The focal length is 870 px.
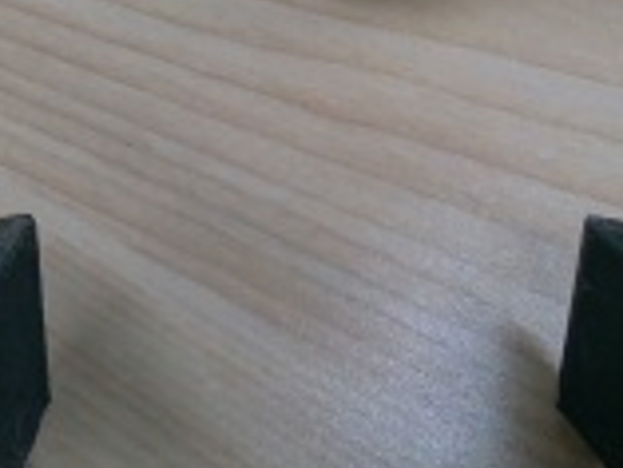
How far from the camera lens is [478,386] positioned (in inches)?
4.24

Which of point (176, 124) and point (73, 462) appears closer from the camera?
point (73, 462)

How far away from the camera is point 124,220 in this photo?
0.115 m

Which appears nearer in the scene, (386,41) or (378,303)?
(378,303)

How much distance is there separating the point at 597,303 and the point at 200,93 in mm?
65

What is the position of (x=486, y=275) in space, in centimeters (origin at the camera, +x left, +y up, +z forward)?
(-2.3, -0.5, 11.5)

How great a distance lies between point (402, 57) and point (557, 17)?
0.026 meters

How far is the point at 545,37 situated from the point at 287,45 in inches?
1.57

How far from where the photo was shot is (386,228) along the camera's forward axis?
11.8cm

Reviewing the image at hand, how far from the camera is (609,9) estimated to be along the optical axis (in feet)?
0.462

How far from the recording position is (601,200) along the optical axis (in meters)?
0.123

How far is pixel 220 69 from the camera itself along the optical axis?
129mm

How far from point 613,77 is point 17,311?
3.78 inches

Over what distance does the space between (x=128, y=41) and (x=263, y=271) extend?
0.044 metres

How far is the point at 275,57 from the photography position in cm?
13.1

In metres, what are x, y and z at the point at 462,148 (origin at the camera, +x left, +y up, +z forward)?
(-0.021, 0.012, 0.125)

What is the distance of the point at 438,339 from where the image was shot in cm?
11.0

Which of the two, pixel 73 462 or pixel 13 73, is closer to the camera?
pixel 73 462

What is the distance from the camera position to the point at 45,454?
0.324 feet

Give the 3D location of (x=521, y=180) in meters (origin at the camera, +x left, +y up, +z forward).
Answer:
(-0.029, 0.007, 0.123)

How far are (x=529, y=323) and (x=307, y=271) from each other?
0.095 feet
